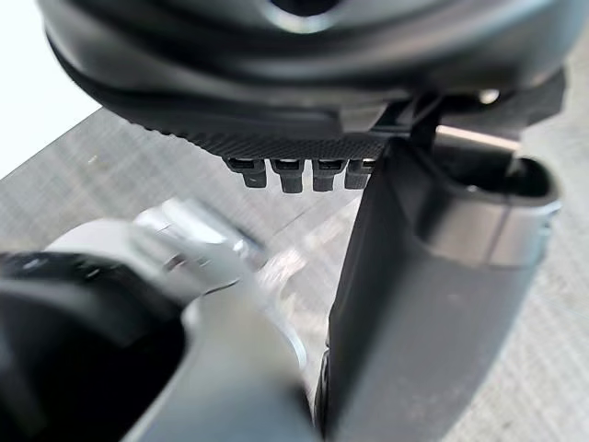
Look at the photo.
> Given 0.4 m, is the spot at pixel 202,210 nearer the camera than that?
no
> What distance is there between the spot at pixel 202,210 and the spot at pixel 198,389 (m)? Digits only.
0.546
> Which of the spot at pixel 244,427 or the spot at pixel 261,332 is the shorter distance from the camera?
spot at pixel 244,427
> does the spot at pixel 384,412 sit further than 0.03 m away from the lens
yes
> Is distance camera to the spot at pixel 198,389 smaller than 0.06 m?
no
> what is distance of the spot at pixel 239,339 to the camera
Answer in m. Digits only.
0.109
> In three-dimensional space, how far apart are the spot at pixel 244,427 and the spot at pixel 239,339 (m)? Digits only.
0.030
